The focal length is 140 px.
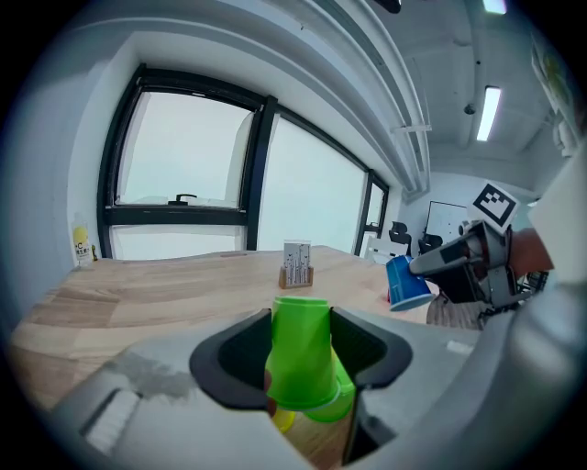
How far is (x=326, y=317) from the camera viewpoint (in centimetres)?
9.4

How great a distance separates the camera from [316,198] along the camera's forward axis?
131.3 cm

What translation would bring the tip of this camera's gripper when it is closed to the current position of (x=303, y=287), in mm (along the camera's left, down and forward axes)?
(-13, 98, 303)

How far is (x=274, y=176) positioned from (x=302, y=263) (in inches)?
32.08

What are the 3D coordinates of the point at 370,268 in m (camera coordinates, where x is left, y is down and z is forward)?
(-0.375, 0.152, 0.651)

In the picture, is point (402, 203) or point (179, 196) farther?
point (402, 203)

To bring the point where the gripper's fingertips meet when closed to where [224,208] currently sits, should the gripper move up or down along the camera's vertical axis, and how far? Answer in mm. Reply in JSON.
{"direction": "up", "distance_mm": 242}

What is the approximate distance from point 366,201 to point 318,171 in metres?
1.01

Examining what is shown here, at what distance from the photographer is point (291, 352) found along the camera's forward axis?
0.08 meters

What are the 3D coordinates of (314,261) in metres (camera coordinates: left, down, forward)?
(-0.086, 0.110, 0.667)

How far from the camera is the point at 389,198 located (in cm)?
234.1

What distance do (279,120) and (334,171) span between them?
2.498ft

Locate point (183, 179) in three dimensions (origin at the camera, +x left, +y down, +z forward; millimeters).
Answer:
(668, -353, 654)

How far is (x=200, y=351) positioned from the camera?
4.1 centimetres

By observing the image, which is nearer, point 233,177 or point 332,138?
point 233,177

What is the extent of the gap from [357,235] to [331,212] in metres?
0.71

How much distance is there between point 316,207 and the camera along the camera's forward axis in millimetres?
1340

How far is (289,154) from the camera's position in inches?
40.15

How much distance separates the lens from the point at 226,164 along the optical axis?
30.83 inches

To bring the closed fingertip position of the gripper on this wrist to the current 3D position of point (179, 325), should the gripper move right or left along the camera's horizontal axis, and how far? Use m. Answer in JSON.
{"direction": "left", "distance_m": 0.231}

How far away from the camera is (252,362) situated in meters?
0.07

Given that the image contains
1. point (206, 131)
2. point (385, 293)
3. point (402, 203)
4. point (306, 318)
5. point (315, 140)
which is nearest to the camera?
point (306, 318)

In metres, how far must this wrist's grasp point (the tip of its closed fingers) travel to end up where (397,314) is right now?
0.37

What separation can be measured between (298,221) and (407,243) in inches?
72.82

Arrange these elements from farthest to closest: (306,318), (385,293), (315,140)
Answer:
1. (315,140)
2. (385,293)
3. (306,318)

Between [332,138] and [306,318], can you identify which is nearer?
[306,318]

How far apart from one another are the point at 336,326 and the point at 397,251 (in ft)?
4.26
